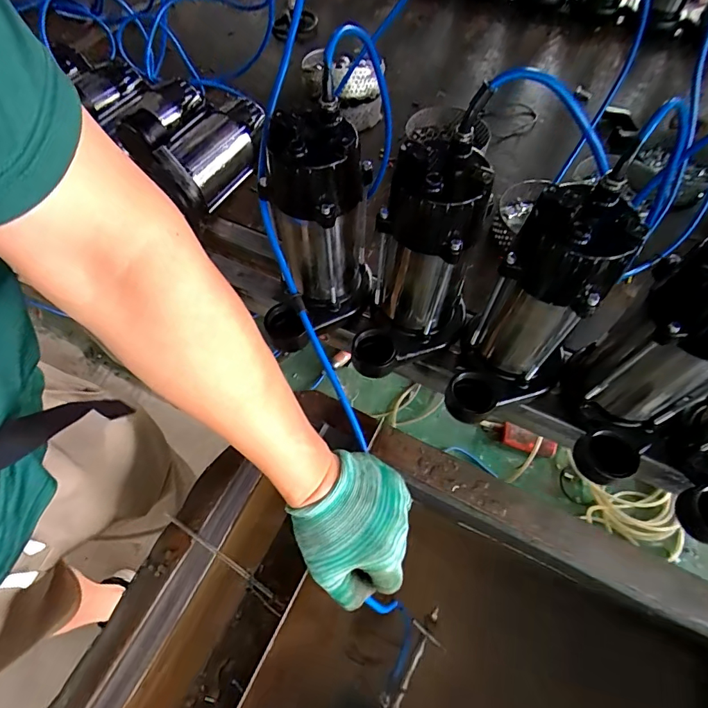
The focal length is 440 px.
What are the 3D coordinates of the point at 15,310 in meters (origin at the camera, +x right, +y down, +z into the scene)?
(-0.286, -0.037, 0.374)

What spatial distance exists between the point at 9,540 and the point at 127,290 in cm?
27.3

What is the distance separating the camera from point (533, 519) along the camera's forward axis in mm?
460

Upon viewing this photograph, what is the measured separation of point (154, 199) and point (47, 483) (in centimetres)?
31.5

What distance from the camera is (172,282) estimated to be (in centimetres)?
26.5

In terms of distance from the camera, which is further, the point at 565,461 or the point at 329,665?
the point at 565,461

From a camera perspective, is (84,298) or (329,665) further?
(329,665)

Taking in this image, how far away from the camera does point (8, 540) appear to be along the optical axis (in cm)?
37.1

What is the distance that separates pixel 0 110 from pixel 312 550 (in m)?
0.352

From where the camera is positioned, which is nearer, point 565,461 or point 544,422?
point 544,422

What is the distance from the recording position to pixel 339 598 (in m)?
0.374

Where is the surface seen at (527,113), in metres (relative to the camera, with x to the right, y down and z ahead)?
(0.331, -0.458, 0.844)

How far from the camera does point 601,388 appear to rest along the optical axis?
18.29 inches

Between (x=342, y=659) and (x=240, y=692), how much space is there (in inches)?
6.00

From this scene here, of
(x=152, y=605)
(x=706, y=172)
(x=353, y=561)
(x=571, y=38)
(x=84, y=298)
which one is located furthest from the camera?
(x=571, y=38)

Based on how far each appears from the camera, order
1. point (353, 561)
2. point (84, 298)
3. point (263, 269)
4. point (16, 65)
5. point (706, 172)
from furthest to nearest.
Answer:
point (706, 172) > point (263, 269) > point (353, 561) > point (84, 298) > point (16, 65)

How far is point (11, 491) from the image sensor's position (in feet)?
1.228

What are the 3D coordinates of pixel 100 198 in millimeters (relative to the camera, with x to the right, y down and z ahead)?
(-137, -84, 238)

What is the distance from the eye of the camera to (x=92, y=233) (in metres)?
0.240

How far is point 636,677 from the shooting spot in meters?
0.486

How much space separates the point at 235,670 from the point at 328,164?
1.512 feet

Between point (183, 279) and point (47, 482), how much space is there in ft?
0.954

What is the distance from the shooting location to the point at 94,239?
24.2cm
